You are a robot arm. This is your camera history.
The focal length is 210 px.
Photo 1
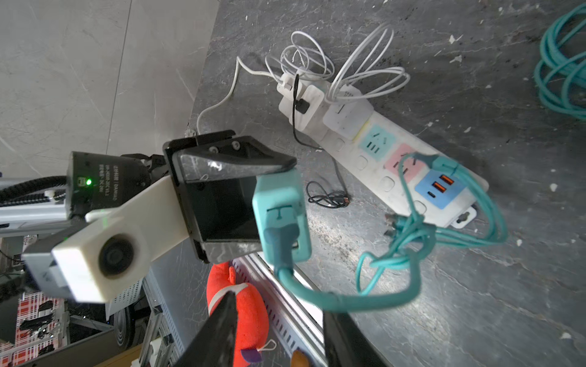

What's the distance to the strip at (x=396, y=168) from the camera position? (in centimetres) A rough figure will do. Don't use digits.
Twenty-five centimetres.
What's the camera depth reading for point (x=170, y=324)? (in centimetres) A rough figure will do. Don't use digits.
Sixty-seven centimetres.
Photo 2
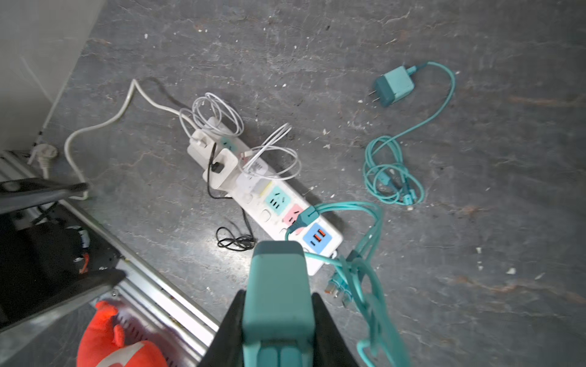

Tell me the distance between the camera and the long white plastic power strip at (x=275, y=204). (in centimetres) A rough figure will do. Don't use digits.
Thirty-four centimetres.
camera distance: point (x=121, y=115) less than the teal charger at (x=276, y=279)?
No.
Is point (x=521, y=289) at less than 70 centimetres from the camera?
Yes.
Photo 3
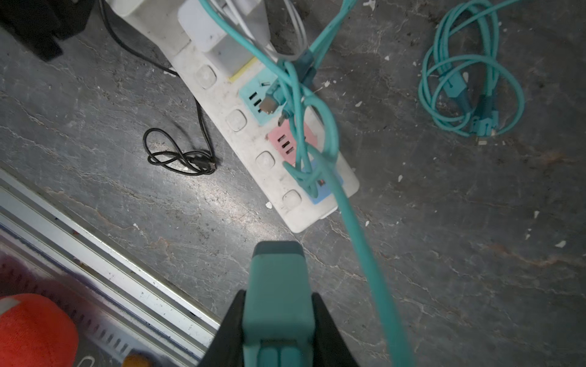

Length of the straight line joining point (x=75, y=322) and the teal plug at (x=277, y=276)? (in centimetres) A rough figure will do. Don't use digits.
Thirty-five centimetres.
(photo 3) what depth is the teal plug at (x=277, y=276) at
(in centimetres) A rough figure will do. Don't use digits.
Nine centimetres.
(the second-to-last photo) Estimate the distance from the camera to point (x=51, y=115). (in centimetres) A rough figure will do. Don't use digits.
Forty-nine centimetres.
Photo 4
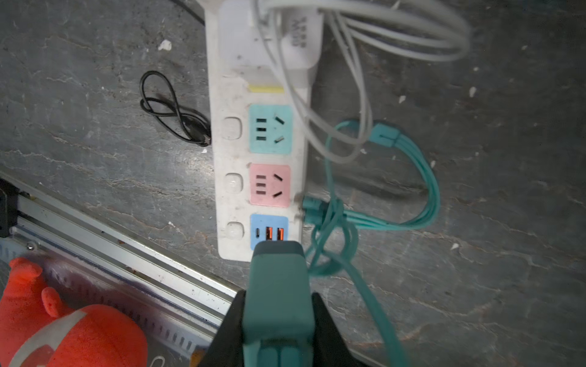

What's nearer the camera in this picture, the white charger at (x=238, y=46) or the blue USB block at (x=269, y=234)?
The white charger.
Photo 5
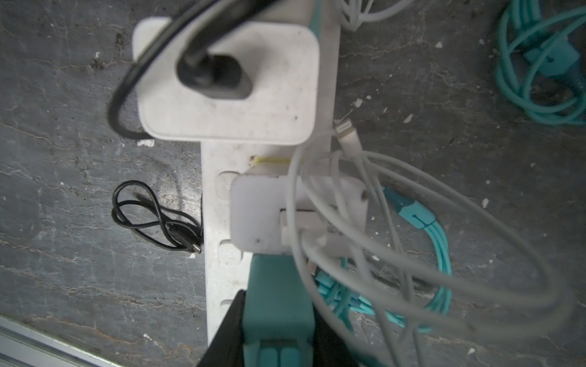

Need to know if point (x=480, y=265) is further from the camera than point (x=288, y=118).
Yes.
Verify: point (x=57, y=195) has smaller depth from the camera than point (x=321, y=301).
No.
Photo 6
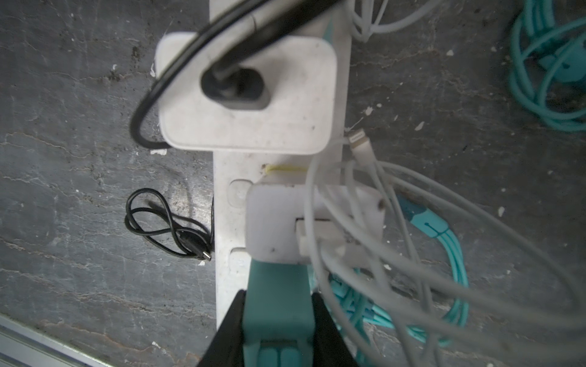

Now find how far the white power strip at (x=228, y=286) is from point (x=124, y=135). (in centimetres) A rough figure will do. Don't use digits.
Thirteen centimetres.
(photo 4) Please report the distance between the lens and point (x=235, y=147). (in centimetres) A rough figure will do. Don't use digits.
Seventeen centimetres.
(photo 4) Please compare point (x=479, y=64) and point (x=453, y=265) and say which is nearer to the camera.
Point (x=479, y=64).
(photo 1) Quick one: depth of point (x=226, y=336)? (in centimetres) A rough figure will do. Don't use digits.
Eight centimetres.
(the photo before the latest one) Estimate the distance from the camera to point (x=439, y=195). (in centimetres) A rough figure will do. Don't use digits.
Fifteen centimetres.
